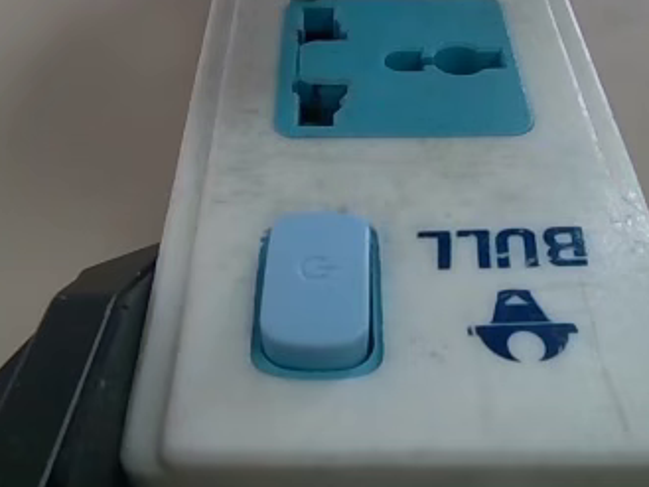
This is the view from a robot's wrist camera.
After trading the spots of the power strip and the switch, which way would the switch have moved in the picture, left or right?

Right.

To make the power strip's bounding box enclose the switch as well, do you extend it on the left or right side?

Left.

